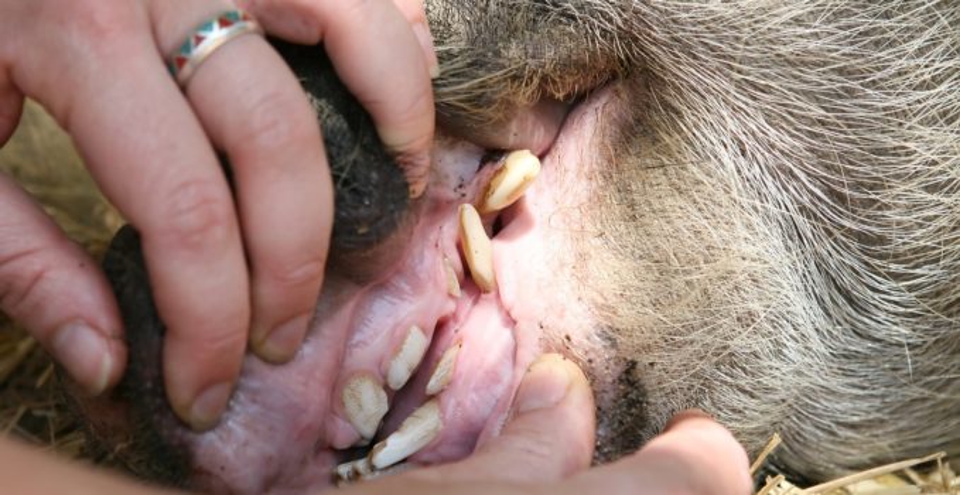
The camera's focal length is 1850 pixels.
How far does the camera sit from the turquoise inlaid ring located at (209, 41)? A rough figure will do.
14 in

